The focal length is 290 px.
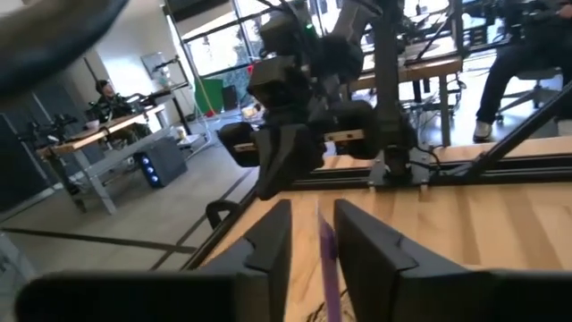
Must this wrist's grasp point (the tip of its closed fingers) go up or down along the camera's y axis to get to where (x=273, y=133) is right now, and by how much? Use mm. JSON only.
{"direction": "up", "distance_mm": 53}

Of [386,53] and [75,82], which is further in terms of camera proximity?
[75,82]

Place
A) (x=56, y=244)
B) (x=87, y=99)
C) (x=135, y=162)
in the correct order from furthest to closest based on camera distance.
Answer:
(x=87, y=99), (x=135, y=162), (x=56, y=244)

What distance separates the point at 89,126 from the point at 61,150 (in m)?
0.476

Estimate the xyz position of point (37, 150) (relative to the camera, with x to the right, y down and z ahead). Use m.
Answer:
(-2.841, -0.150, 3.239)

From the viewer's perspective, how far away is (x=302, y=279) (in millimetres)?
489

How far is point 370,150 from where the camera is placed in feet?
0.989

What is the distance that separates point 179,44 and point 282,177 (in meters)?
5.492

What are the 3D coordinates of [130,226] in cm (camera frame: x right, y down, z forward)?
(-161.5, 64.2, 294.0)

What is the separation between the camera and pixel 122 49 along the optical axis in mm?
4301

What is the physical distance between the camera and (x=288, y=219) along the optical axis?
8.8 centimetres

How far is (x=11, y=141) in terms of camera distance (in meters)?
4.076

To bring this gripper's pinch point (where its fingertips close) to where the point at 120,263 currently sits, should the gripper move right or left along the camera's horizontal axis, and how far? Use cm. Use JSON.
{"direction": "left", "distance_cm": 139.5}

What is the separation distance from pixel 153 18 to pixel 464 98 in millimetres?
4733

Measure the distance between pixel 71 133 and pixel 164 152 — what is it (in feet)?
3.288

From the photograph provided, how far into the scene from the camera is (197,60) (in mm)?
5151

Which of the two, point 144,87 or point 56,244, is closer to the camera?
point 56,244

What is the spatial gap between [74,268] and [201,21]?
4185mm

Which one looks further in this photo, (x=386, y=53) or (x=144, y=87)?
(x=144, y=87)

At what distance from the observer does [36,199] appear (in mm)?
4310

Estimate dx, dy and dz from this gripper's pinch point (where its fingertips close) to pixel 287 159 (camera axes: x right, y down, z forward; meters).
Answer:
(-0.011, -0.024, 0.198)

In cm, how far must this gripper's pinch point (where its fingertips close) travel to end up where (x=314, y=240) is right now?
48.4

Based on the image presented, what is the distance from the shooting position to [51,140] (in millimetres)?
3254

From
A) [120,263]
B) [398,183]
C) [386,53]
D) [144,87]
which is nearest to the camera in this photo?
[386,53]

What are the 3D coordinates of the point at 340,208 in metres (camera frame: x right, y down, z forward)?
(0.018, 0.015, 0.097)

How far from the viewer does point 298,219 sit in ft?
2.139

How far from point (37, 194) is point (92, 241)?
2.344m
